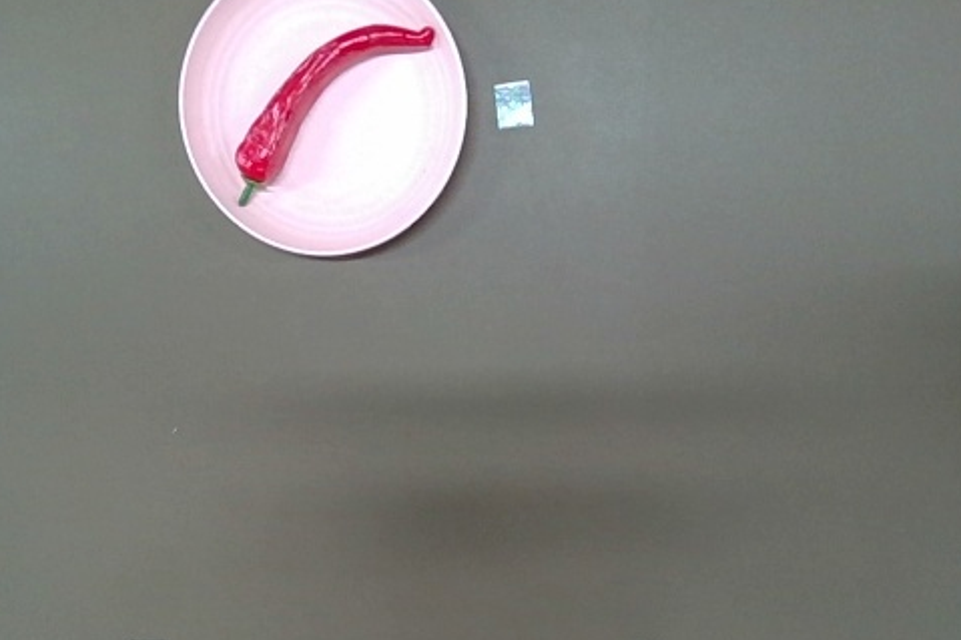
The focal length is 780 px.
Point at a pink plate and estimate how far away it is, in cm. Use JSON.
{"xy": [374, 153], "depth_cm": 54.2}
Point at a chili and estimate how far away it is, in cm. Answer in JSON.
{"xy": [263, 149], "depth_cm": 52.9}
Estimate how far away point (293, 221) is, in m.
0.55
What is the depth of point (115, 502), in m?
0.61
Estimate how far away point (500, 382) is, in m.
0.56
